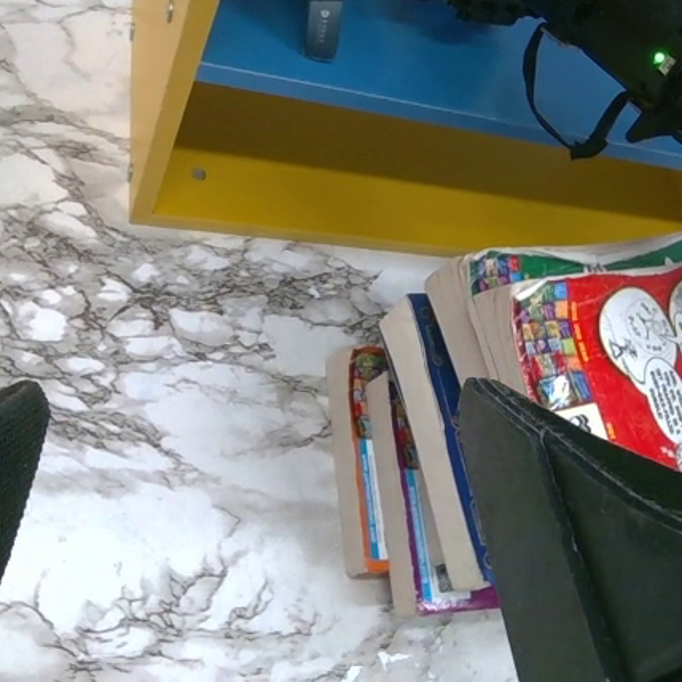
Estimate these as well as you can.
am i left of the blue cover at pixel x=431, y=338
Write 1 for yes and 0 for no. 1
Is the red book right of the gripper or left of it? Right
